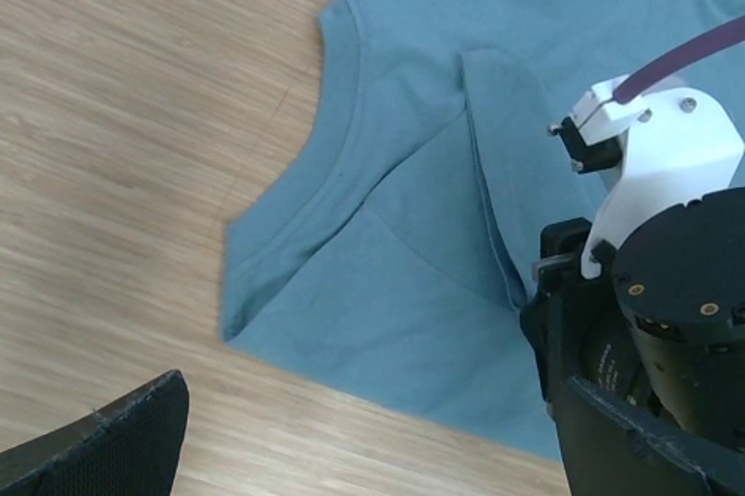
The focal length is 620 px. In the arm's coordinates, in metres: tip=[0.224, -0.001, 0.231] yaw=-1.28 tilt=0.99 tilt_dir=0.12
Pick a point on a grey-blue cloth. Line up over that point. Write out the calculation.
Grey-blue cloth: pixel (380, 281)
Where the gripper would land: (282, 375)
Error right in the image ~ 0.057 m
Error up in the image ~ 0.057 m
Image right, in the arm's axes = (cos(yaw), sin(yaw)) = (cos(-1.28), sin(-1.28)) = (0.287, -0.958)
Image up, in the arm's axes = (-sin(yaw), cos(yaw)) = (0.958, 0.287)
Move = error right * image right + error up * image up = 0.057 * (0.287, -0.958) + 0.057 * (0.958, 0.287) = (0.071, -0.038) m
Target = tip + move = (0.224, -0.001) + (0.071, -0.038) = (0.295, -0.039) m
Length of the move = sqrt(0.071**2 + (-0.038)**2) = 0.081 m
Lined up before moving (within 0.02 m)? 0.081 >= 0.02, so no
